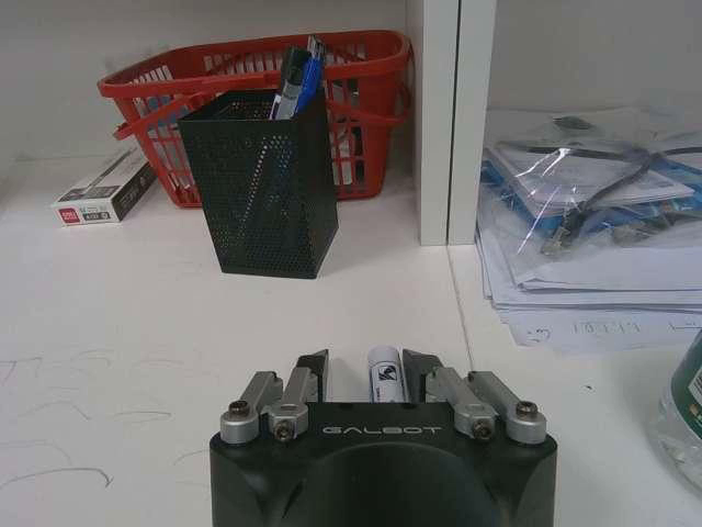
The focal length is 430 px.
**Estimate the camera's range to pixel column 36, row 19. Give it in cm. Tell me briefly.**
About 46.6 cm.

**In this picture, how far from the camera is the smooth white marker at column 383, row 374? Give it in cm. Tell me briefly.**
Around 20.5 cm.

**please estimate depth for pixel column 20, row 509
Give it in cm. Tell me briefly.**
Roughly 18.2 cm.

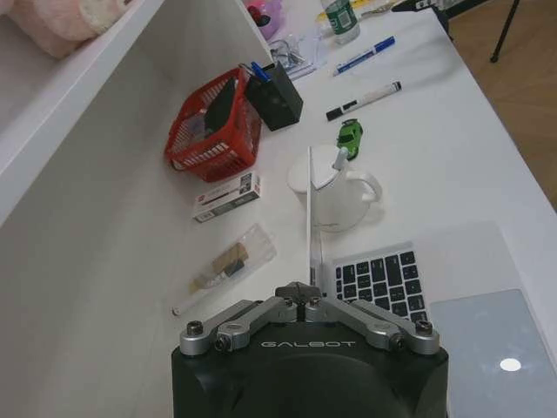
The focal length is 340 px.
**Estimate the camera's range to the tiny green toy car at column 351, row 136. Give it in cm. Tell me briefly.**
About 57.9 cm.

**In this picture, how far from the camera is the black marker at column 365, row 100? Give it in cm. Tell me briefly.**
Around 63.5 cm.

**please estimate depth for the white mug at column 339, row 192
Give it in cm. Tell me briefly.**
Roughly 44.7 cm.

